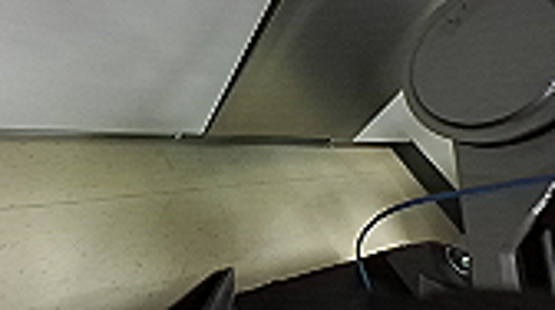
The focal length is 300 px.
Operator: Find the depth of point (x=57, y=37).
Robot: I'd say 0.441 metres.
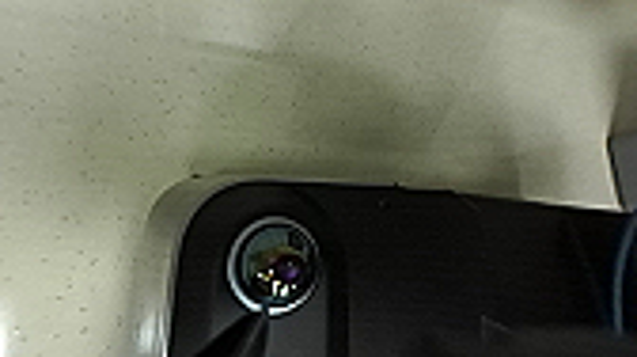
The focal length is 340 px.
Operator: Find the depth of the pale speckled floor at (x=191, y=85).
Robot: I'd say 0.497 metres.
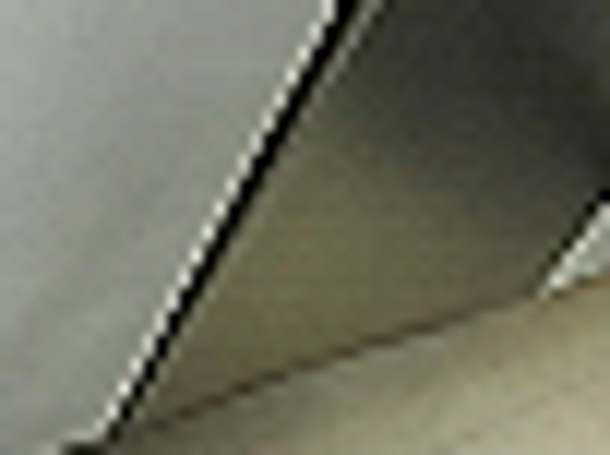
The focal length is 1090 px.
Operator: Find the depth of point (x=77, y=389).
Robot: I'd say 0.842 metres.
